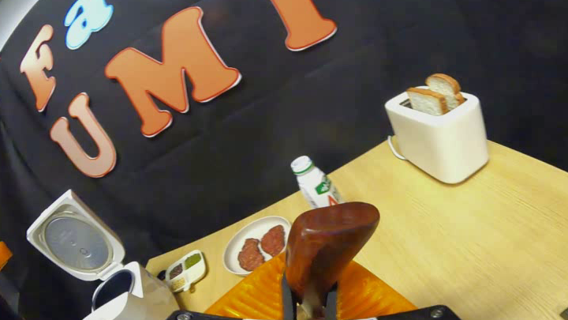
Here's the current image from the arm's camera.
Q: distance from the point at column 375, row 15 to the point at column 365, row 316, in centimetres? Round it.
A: 77 centimetres.
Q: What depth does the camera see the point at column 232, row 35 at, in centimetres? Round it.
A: 59 centimetres.
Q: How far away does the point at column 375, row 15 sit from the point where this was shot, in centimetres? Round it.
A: 58 centimetres.
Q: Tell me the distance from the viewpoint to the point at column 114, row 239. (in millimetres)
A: 490 millimetres.
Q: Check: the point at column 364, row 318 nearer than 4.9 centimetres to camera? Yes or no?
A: No.
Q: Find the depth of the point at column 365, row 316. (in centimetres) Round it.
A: 8 centimetres.
